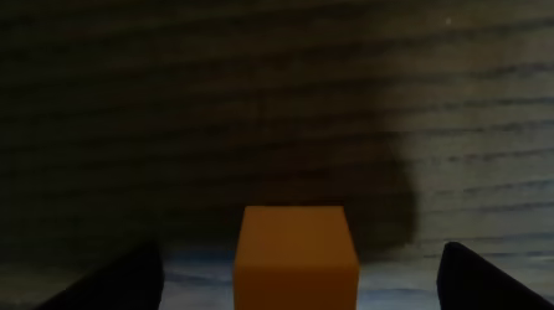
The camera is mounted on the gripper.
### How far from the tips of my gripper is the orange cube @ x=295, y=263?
1.4 cm.

